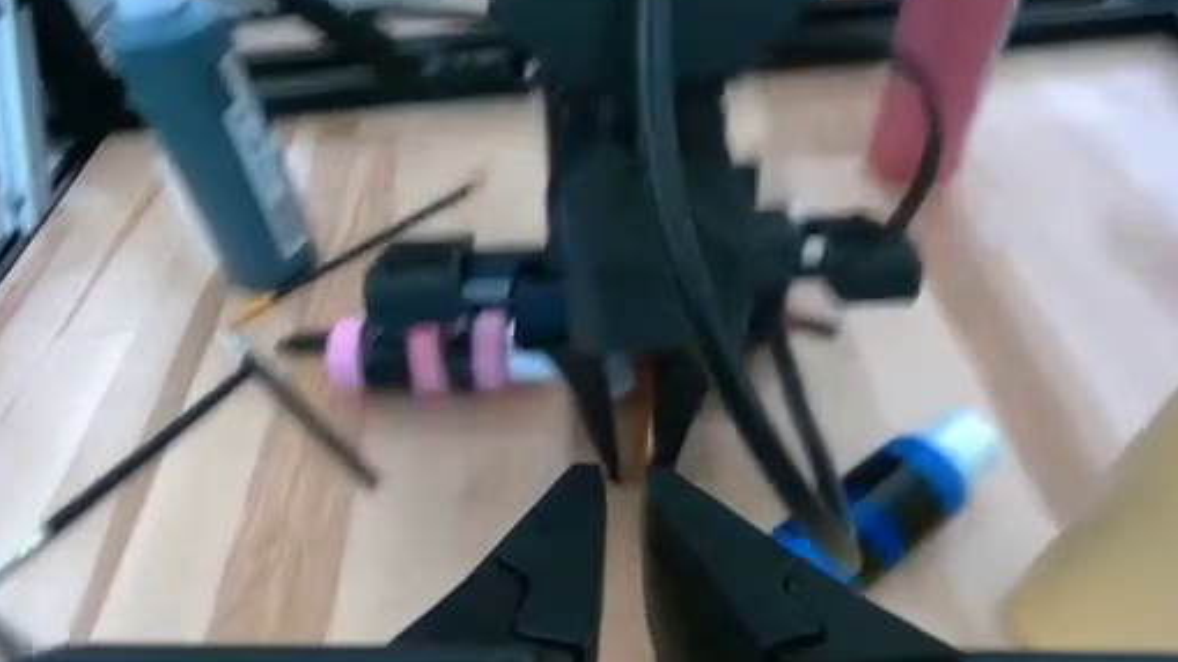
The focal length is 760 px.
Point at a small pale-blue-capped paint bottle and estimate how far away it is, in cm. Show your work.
Pixel: (908, 487)
Opposite edges: (867, 459), (927, 535)
Apparent size = √((927 − 867)² + (535 − 459)²) = 97 px
Actual size ≈ 3.1 cm
Distance from the camera = focal length × actual size ÷ apparent size = 760 × 3.1 ÷ 97 = 24.3 cm
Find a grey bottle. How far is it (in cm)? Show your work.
Pixel: (167, 35)
Opposite edges: (156, 132), (252, 93)
Apparent size = √((252 − 156)² + (132 − 93)²) = 104 px
Actual size ≈ 4.5 cm
Distance from the camera = focal length × actual size ÷ apparent size = 760 × 4.5 ÷ 104 = 32.9 cm
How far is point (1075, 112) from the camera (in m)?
0.45
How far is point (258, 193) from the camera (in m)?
0.36
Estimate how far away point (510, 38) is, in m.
0.15
